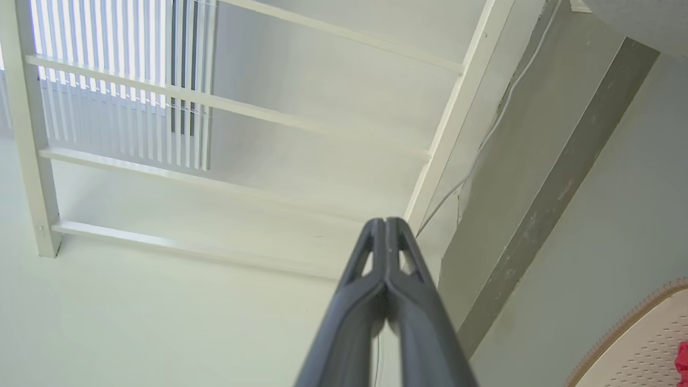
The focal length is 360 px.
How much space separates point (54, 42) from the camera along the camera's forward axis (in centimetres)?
76.7

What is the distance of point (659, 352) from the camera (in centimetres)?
35.8

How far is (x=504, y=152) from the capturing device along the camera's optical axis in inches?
31.43

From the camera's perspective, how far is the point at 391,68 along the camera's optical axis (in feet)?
2.993

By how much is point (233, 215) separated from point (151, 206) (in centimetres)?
20.1

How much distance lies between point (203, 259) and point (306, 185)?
335 mm

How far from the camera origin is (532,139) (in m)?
0.699

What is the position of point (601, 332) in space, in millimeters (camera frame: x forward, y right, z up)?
(529, 407, -220)

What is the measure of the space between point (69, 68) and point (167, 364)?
669 millimetres

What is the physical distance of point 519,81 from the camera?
797 millimetres

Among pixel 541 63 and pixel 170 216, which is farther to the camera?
pixel 170 216

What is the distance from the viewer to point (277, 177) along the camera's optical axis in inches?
41.17

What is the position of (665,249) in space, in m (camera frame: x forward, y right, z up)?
(0.452, 0.443, -0.077)

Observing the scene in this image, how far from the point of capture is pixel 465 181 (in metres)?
0.965

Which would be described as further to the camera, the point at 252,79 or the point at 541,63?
the point at 252,79

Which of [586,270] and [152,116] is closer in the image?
[586,270]

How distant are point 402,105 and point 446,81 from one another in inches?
5.07

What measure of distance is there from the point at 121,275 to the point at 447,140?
83.6 cm

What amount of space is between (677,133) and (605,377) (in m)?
0.355

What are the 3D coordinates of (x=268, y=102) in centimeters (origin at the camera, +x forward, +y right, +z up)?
(96.4, -19.7, 23.8)

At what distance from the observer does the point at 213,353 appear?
890 millimetres
